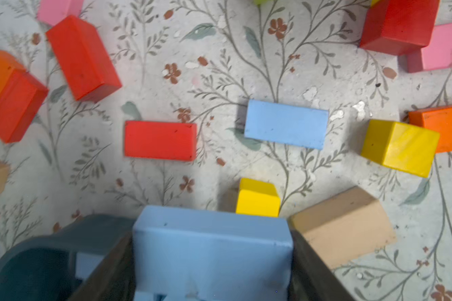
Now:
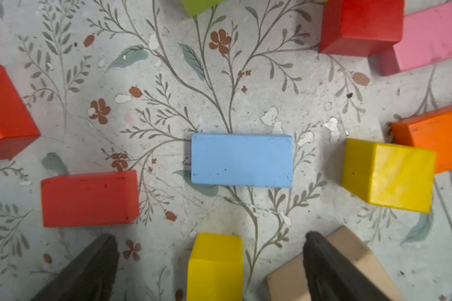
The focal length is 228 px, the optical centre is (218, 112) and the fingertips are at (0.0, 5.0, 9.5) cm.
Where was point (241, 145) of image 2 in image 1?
[287, 112]
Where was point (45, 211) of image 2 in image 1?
[125, 144]
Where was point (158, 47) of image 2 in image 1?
[225, 27]
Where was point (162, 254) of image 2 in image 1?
[210, 189]
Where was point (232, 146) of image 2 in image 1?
[279, 112]
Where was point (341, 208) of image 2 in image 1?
[357, 172]
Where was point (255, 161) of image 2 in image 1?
[296, 126]
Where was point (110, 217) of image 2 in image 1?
[177, 155]
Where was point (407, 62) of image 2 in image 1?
[430, 63]
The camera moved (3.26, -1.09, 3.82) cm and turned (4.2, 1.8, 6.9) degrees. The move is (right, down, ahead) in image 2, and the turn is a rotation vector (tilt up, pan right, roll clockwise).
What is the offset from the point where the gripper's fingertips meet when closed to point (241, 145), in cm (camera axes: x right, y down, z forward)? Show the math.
In image 1: (287, 112)
Lens distortion: small
Without the rotation = (287, 112) rotated by (-4.2, -1.8, -6.9) degrees = (280, 121)
Shift in x = 280 - 241 = 39 px
Pixels from centre = 280 - 218 = 62 px
Depth = (focal length · move right - pixels from centre · move ahead) / shift = (228 · 3.26 - 62 · 3.82) / 39 = (743.28 - 236.84) / 39 = 506.44 / 39 = 13.0 cm
Right of the camera ≈ 1.4 cm
Down from the camera ≈ 1.7 cm
From the fingertips = (right, down, depth) - fingertips = (1.4, 1.7, 13.0) - (0.0, 5.0, 9.5) = (1.4, -3.3, 3.5) cm
Would the fingertips close on that exact spot? no
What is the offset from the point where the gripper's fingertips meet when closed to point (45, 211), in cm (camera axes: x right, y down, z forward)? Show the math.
In image 1: (125, 144)
Lens distortion: small
Without the rotation = (125, 144) rotated by (-4.2, -1.8, -6.9) degrees = (121, 174)
Shift in x = 121 - 45 = 76 px
Pixels from centre = 121 - 218 = -97 px
Depth = (focal length · move right - pixels from centre · move ahead) / shift = (228 · 3.26 - (-97) · 3.82) / 76 = (743.28 - (-370.54)) / 76 = 1113.82 / 76 = 14.7 cm
Right of the camera ≈ -11.1 cm
Down from the camera ≈ 5.9 cm
From the fingertips = (right, down, depth) - fingertips = (-11.1, 5.9, 14.7) - (0.0, 5.0, 9.5) = (-11.1, 0.9, 5.2) cm
Would the fingertips close on that exact spot? no
